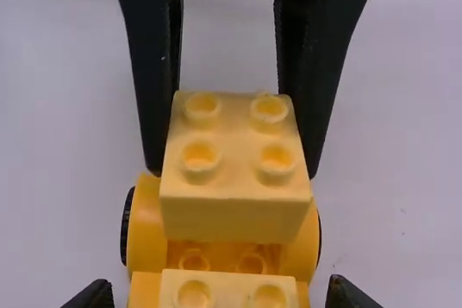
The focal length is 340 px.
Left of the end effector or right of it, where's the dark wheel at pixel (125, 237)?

Left

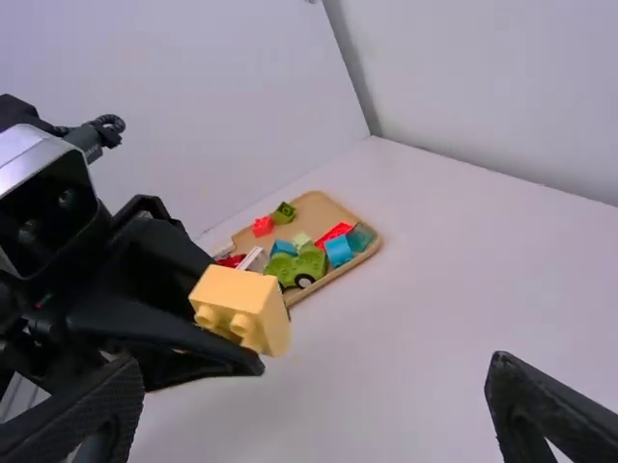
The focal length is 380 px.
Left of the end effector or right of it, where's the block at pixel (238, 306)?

Left

